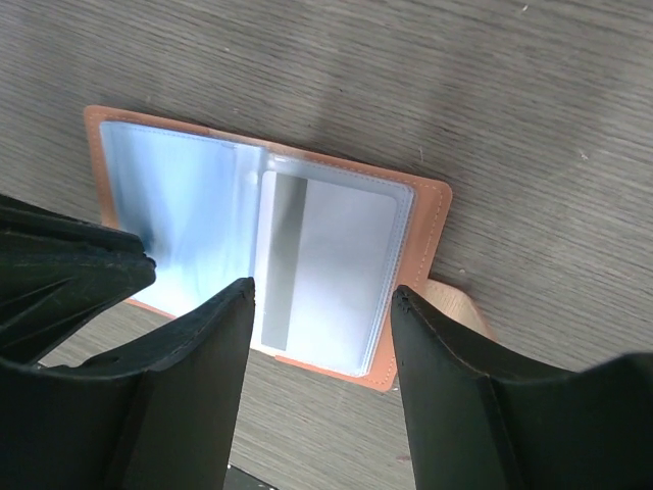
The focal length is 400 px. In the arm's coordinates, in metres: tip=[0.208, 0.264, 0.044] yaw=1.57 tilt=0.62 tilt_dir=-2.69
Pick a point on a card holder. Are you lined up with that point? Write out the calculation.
Card holder: at (328, 232)
Spot straight below the gripper: (337, 270)
Offset right in the picture ≈ -0.004 m
Offset up in the picture ≈ 0.017 m
Picture right, in the arm's axes = (cos(yaw), sin(yaw)) = (cos(1.57), sin(1.57)) = (0.001, 1.000)
Picture up, in the arm's axes = (-sin(yaw), cos(yaw)) = (-1.000, 0.001)
Move = offset right * picture right + offset up * picture up = -0.004 * (0.001, 1.000) + 0.017 * (-1.000, 0.001) = (-0.017, -0.004) m
Goal = tip + move = (0.208, 0.264) + (-0.017, -0.004) = (0.191, 0.260) m
Length of the move = sqrt((-0.017)^2 + (-0.004)^2) = 0.017 m
Lined up (within 0.02 m)? 0.017 < 0.02, so yes
